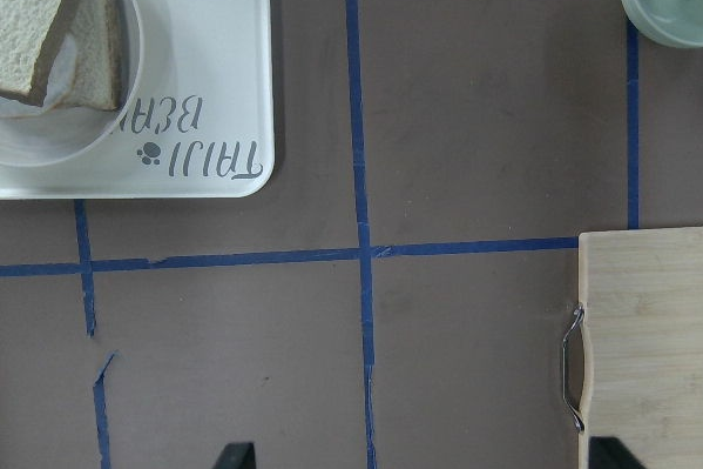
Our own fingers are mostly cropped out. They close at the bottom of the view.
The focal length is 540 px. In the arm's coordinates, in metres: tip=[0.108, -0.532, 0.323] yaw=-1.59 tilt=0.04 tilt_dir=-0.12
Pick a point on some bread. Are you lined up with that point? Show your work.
Bread: at (95, 28)
Going straight down, the gripper lands at: (391, 301)
Error right in the picture ≈ -0.232 m
Error up in the picture ≈ 0.229 m
Picture right, in the arm's axes = (cos(yaw), sin(yaw)) = (cos(-1.59), sin(-1.59)) = (-0.019, -1.000)
Picture up, in the arm's axes = (-sin(yaw), cos(yaw)) = (1.000, -0.019)
Move = error right × picture right + error up × picture up = -0.232 × (-0.019, -1.000) + 0.229 × (1.000, -0.019) = (0.233, 0.228) m
Target = tip + move = (0.108, -0.532) + (0.233, 0.228) = (0.341, -0.304) m
Length of the move = √(0.233² + 0.228²) = 0.326 m
Lined up (within 0.02 m)? 0.326 ≥ 0.02, so no
